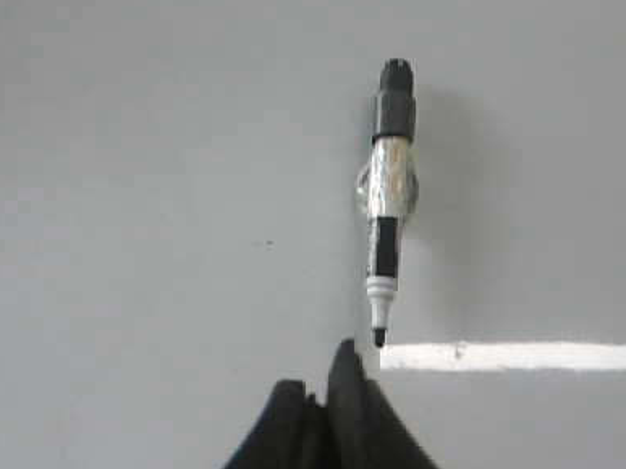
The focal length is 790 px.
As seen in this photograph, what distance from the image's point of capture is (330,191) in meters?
0.384

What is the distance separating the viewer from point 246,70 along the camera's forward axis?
0.397 metres

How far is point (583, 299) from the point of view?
0.372m

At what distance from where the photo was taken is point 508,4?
405mm

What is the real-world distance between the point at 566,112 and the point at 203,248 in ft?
0.625

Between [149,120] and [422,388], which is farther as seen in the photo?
[149,120]

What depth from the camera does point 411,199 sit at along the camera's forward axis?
0.373m

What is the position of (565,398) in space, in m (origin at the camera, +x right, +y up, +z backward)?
(0.116, -0.075, -0.361)

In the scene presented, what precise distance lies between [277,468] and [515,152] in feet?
1.050

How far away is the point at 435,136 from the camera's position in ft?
1.280

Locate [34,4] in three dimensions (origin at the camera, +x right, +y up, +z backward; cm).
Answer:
(-13.9, 11.5, -40.5)

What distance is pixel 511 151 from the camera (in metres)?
0.388

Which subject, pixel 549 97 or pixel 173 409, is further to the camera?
pixel 549 97

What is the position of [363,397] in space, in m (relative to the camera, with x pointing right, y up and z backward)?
(0.007, -0.023, -0.110)

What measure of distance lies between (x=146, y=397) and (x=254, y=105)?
0.149m

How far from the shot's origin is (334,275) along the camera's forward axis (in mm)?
375

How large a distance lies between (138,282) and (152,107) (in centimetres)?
8.7

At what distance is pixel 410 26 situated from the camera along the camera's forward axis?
1.320 ft

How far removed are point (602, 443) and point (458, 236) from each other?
0.114m

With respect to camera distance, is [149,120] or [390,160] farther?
[149,120]

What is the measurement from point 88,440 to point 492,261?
0.669 ft
